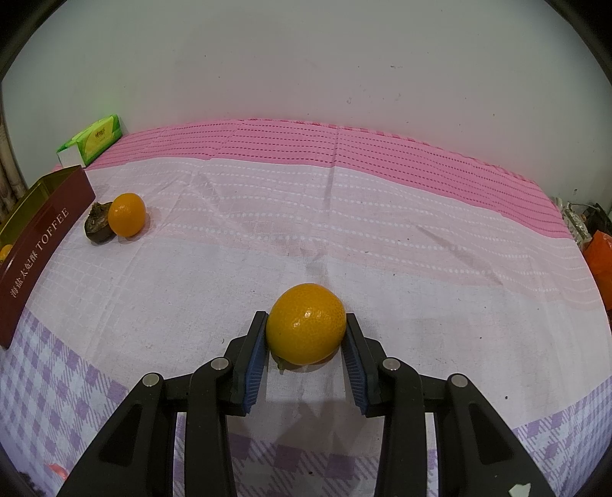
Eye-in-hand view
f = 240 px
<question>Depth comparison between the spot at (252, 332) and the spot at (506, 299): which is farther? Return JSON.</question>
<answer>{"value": "spot at (506, 299)"}</answer>
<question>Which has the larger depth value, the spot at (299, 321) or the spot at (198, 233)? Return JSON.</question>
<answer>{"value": "spot at (198, 233)"}</answer>
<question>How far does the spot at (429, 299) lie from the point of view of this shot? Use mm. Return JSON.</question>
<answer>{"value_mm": 141}</answer>
